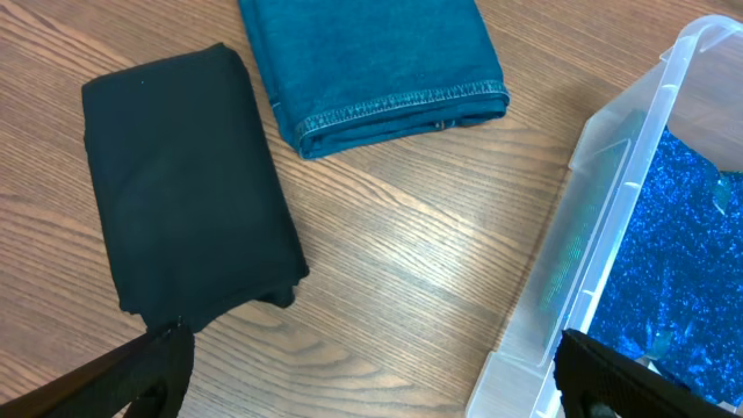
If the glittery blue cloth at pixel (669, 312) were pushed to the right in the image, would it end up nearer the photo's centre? no
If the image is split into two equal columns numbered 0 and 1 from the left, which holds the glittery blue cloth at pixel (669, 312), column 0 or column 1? column 1
